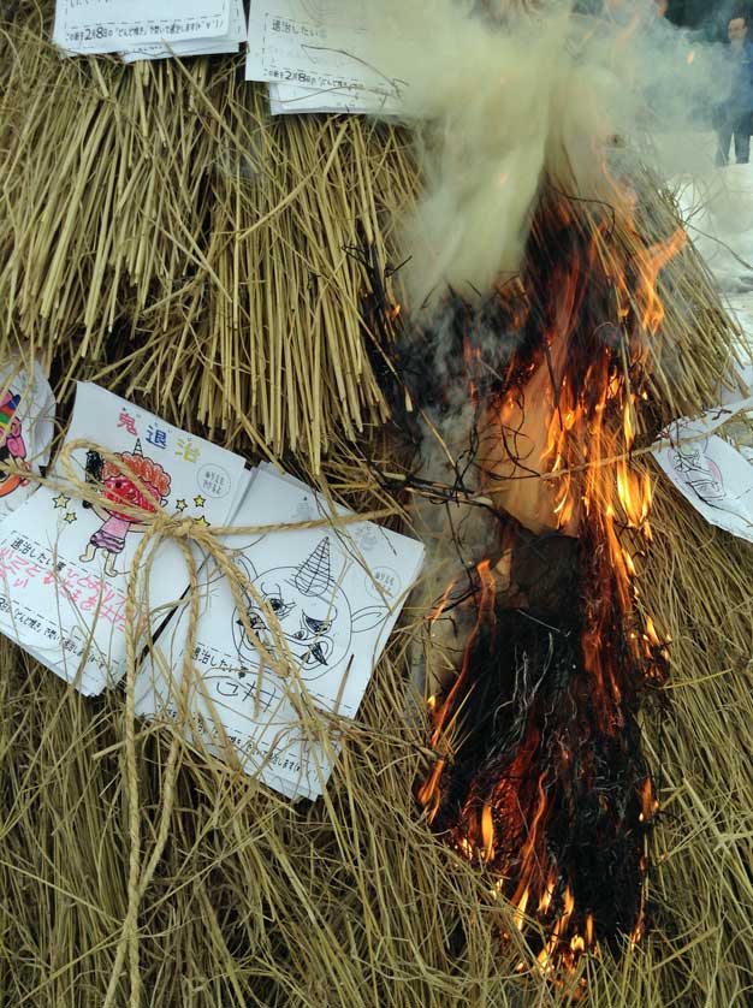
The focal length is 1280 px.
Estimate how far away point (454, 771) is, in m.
0.92
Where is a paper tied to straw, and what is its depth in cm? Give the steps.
Location: (304, 636)
Opposite edges: (220, 754), (348, 514)
Apparent span = sqrt((348 - 220)^2 + (754 - 514)^2) = 272 px
True span: about 19.5 cm
Depth = focal length * true span / apparent span = 1280 * 19.5 / 272 = 91.8 cm
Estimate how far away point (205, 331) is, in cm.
89.6
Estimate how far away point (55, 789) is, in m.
0.93
